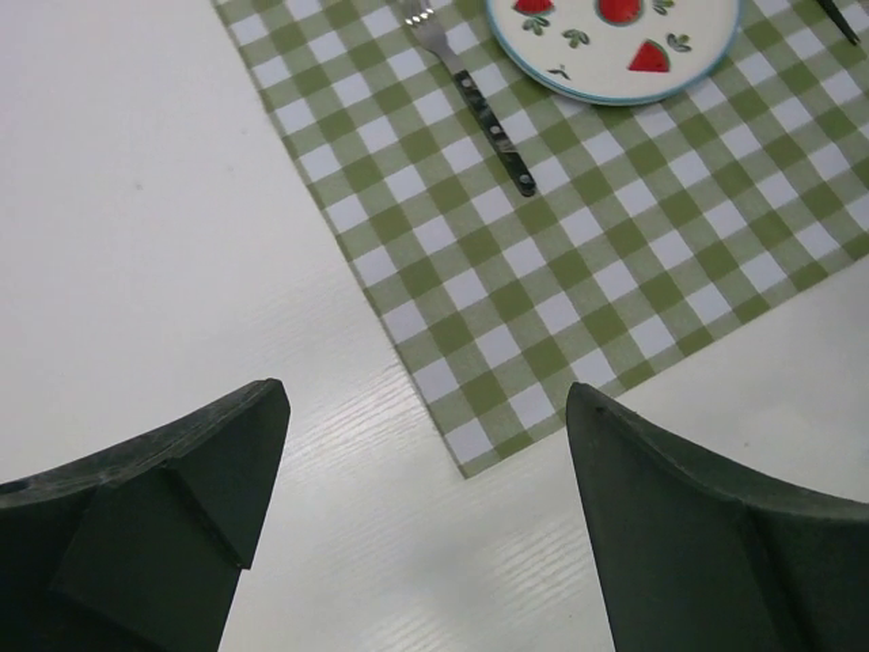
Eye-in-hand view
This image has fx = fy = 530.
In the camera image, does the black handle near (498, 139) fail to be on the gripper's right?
No

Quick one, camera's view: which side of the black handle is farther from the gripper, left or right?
Right

